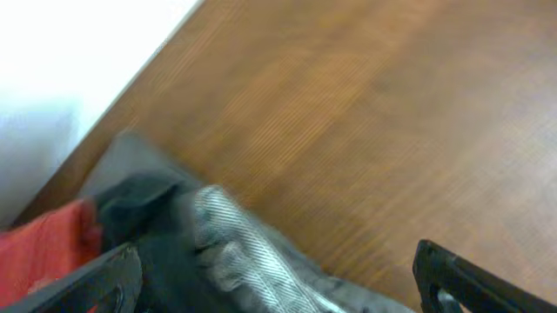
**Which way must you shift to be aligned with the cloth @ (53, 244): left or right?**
left

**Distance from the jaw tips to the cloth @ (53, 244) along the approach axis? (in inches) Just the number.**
1.0

